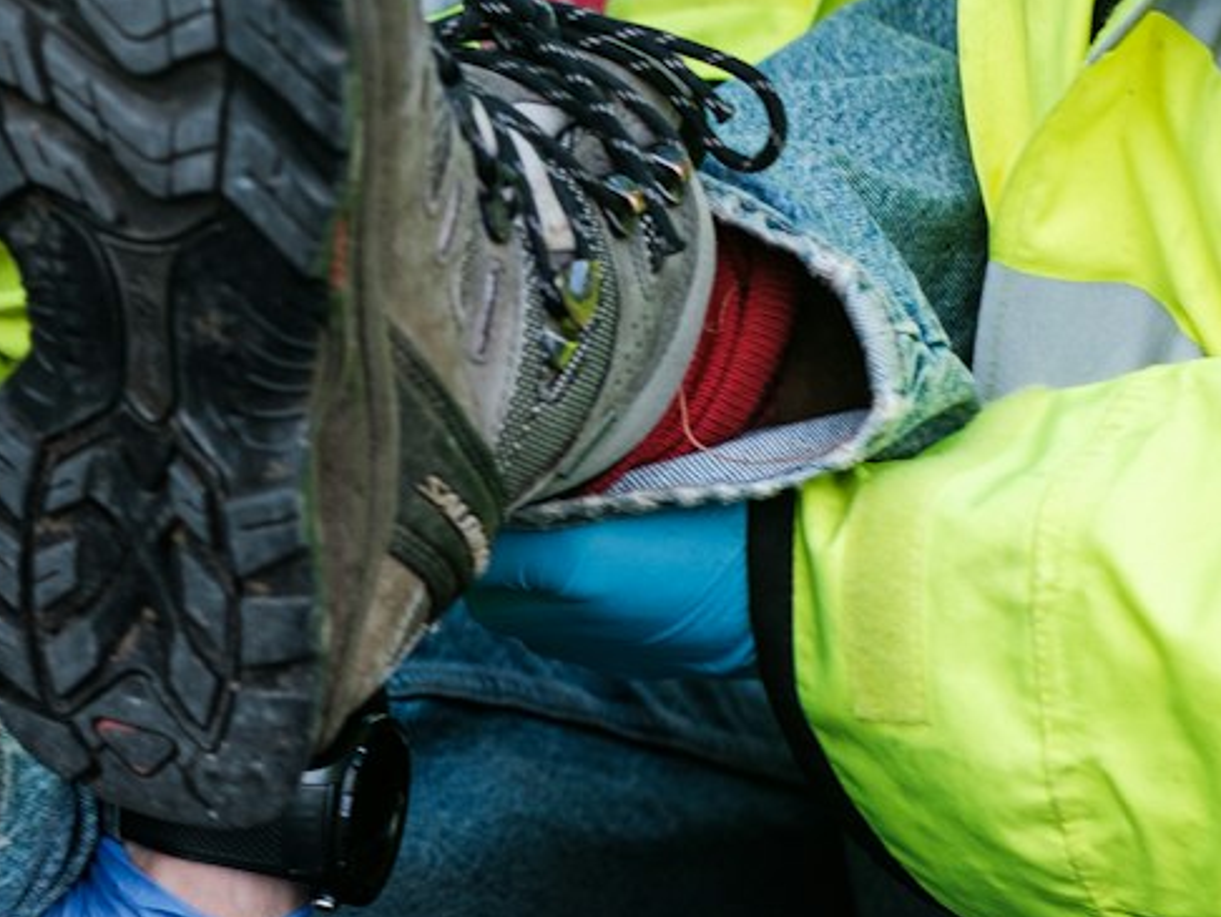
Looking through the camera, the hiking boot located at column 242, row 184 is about 121cm away.
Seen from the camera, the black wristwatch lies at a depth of 136cm.
